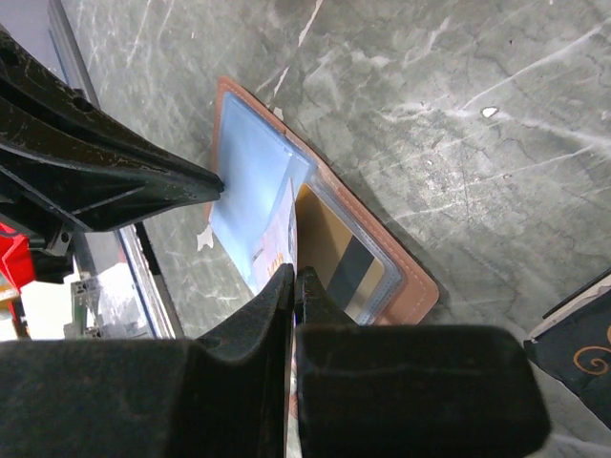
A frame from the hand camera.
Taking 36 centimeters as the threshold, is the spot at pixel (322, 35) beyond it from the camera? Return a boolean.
false

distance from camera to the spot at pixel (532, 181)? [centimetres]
10.4 centimeters

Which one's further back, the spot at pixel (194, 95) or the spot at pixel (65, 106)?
the spot at pixel (194, 95)

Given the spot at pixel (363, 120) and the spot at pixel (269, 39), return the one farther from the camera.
the spot at pixel (269, 39)

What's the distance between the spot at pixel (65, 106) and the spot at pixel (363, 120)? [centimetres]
14.6 centimeters

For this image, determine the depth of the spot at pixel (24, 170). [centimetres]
17.8 centimeters

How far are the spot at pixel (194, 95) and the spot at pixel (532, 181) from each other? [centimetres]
22.1 centimeters

